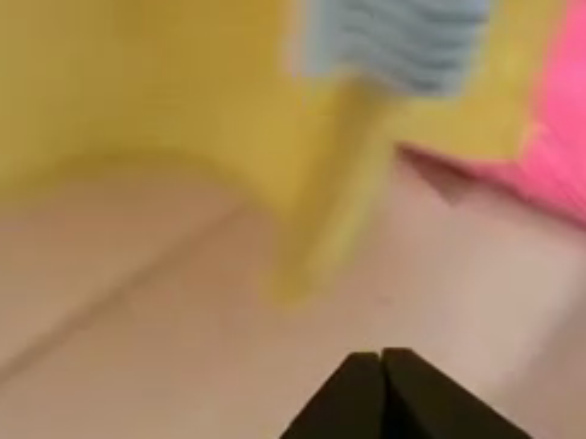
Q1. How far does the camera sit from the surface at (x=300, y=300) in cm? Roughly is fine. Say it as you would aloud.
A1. Twenty-three centimetres.

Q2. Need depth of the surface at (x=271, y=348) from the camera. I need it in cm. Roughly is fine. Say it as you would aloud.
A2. Twenty-one centimetres.

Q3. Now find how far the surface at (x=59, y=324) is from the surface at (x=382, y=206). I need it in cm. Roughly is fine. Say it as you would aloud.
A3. Eleven centimetres.

